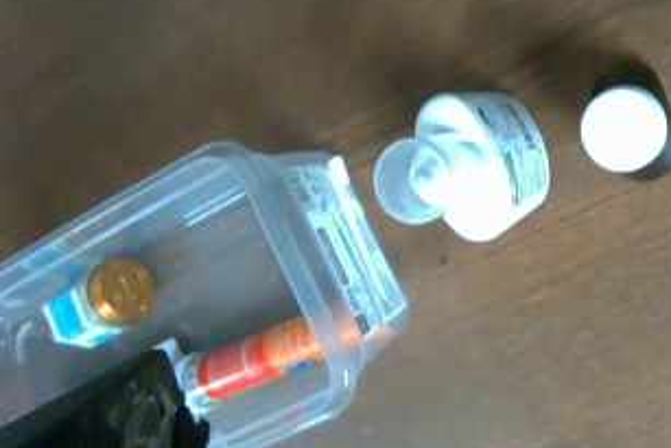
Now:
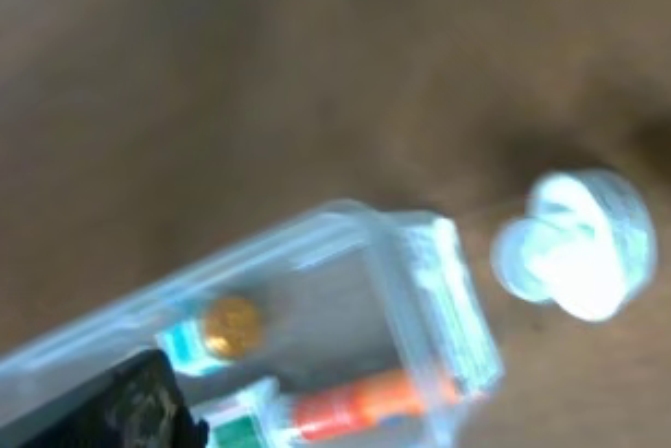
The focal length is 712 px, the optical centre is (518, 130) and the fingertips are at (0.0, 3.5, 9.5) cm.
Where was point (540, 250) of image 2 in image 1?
[425, 173]
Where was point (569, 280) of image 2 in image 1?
[457, 202]
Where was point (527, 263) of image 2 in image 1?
[413, 187]
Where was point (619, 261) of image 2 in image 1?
[509, 179]
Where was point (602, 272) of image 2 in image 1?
[492, 192]
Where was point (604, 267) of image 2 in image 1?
[494, 187]
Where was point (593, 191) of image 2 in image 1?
[476, 109]
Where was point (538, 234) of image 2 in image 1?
[423, 158]
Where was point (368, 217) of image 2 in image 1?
[251, 159]
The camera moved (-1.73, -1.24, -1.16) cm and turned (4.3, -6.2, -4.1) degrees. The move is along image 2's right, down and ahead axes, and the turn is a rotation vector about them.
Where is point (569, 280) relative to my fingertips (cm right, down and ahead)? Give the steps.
Match in image 1: (457, 202)
Lens distortion: small
Without the rotation = (457, 202) rotated by (-4.3, 6.2, 4.1) degrees = (527, 254)
Shift in x = 527 - 569 = -42 px
Pixels from centre = 527 - 518 = 9 px
Depth = (focal length · move right - pixels from centre · move ahead) / shift = (712 · (-1.73) - 9 · (-1.16)) / (-42) = (-1231.76 - (-10.44)) / (-42) = -1221.32 / (-42) = 29.1 cm
Right of the camera = (x - centre x) · depth / focal length = (569 - 518) · 29.1 / 712 = 2.1 cm
Down from the camera = (y - centre y) · depth / focal length = (280 - 130) · 29.1 / 712 = 6.1 cm
From the fingertips = (right, down, depth) - fingertips = (2.1, 6.1, 29.1) - (0.0, 3.5, 9.5) = (2.1, 2.6, 19.6) cm
Would the fingertips close on that exact spot? no
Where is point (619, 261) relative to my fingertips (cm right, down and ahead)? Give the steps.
Match in image 1: (509, 179)
Lens distortion: small
Without the rotation = (509, 179) rotated by (-4.3, 6.2, 4.1) degrees = (581, 235)
Shift in x = 581 - 619 = -38 px
Pixels from centre = 581 - 518 = 63 px
Depth = (focal length · move right - pixels from centre · move ahead) / shift = (712 · (-1.73) - 63 · (-1.16)) / (-38) = (-1231.76 - (-73.08)) / (-38) = -1158.68 / (-38) = 30.5 cm
Right of the camera = (x - centre x) · depth / focal length = (619 - 518) · 30.5 / 712 = 4.3 cm
Down from the camera = (y - centre y) · depth / focal length = (261 - 130) · 30.5 / 712 = 5.6 cm
From the fingertips = (right, down, depth) - fingertips = (4.3, 5.6, 30.5) - (0.0, 3.5, 9.5) = (4.3, 2.1, 21.0) cm
Would the fingertips close on that exact spot? no
